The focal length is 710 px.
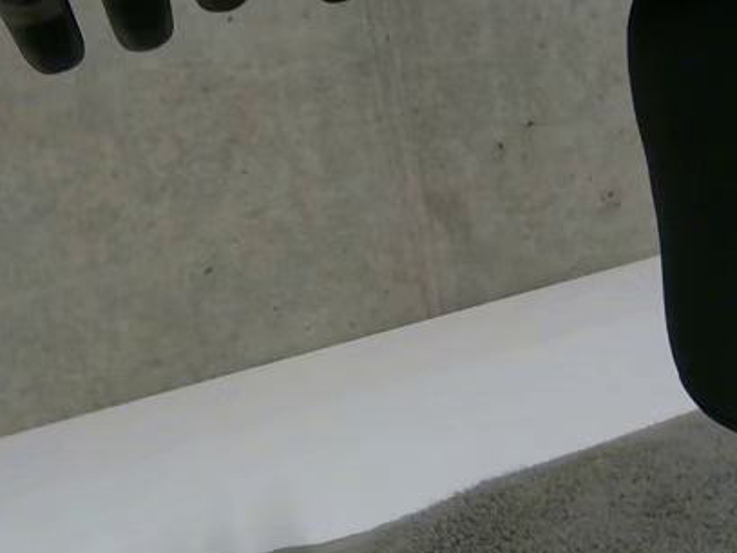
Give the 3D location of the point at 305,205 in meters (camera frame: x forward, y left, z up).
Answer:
(0.675, 0.060, 0.067)

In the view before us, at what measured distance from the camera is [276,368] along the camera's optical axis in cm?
66.2

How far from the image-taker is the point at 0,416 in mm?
630

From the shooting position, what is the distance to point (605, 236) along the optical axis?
0.758 m

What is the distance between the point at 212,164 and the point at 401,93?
192 millimetres

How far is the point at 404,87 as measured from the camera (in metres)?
0.685

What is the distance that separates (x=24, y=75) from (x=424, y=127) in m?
0.363

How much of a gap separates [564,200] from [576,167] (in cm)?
3.6

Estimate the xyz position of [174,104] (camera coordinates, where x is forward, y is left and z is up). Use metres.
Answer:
(0.635, 0.174, 0.155)

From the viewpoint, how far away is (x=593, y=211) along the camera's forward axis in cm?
75.1

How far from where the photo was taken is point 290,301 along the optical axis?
26.88 inches

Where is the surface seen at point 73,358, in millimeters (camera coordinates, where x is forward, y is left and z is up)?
(640, 267, -74)

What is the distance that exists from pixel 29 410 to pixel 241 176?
0.285 metres

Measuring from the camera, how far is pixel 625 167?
2.473 ft

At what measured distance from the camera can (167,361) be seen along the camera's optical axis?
66.1cm

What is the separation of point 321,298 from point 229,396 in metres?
0.133

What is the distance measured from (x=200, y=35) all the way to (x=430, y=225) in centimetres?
28.0

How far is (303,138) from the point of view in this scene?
66.7 centimetres
